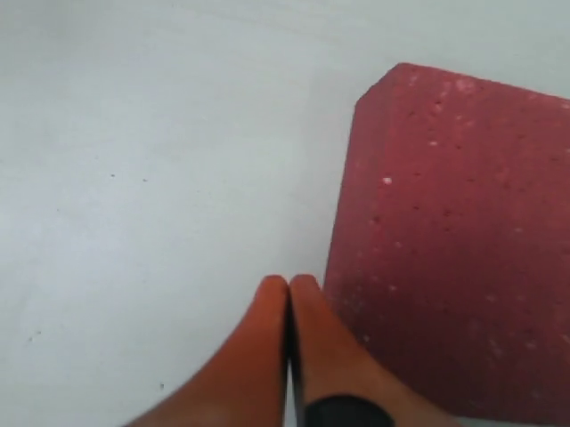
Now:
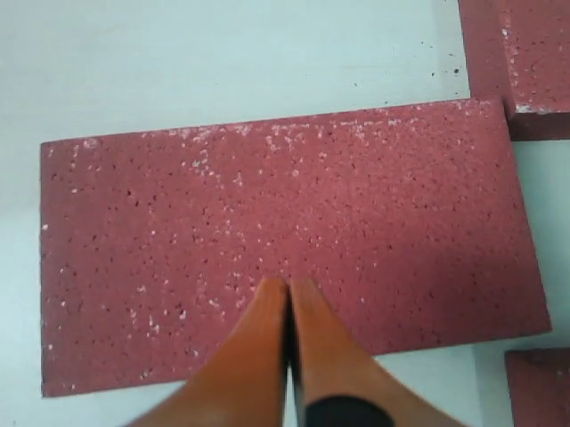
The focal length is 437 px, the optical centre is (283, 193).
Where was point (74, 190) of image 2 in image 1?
[433, 143]
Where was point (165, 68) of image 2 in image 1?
[482, 8]
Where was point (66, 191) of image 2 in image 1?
[423, 141]
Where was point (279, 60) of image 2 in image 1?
out of view
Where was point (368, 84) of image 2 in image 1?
out of view
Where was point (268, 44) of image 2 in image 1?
out of view
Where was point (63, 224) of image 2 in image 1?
[413, 184]
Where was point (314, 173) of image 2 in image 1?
out of view
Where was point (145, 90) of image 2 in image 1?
[454, 29]
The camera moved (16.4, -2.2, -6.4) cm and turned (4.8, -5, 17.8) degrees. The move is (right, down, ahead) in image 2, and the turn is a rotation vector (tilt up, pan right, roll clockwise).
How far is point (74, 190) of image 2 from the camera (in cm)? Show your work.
Match in image 1: (433, 143)
Lens distortion: small
Without the rotation = (433, 143) rotated by (-4.8, 5, -17.8) degrees = (457, 128)
Disparity in x = 457 - 74 = 383 px
Pixels from centre = 457 - 283 = 174 px
Depth = (focal length * move right - pixels from centre * move ahead) / disparity = (437 * 16.4 - 174 * (-6.4)) / 383 = (7166.8 - (-1113.6)) / 383 = 8280.4 / 383 = 21.6 cm
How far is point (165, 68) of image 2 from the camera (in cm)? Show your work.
Match in image 1: (482, 8)
Lens distortion: small
Without the rotation = (482, 8) rotated by (-4.8, 5, -17.8) degrees = (459, -14)
Disparity in x = 459 - 165 = 294 px
Pixels from centre = 459 - 283 = 176 px
Depth = (focal length * move right - pixels from centre * move ahead) / disparity = (437 * 16.4 - 176 * (-6.4)) / 294 = (7166.8 - (-1126.4)) / 294 = 8293.2 / 294 = 28.2 cm
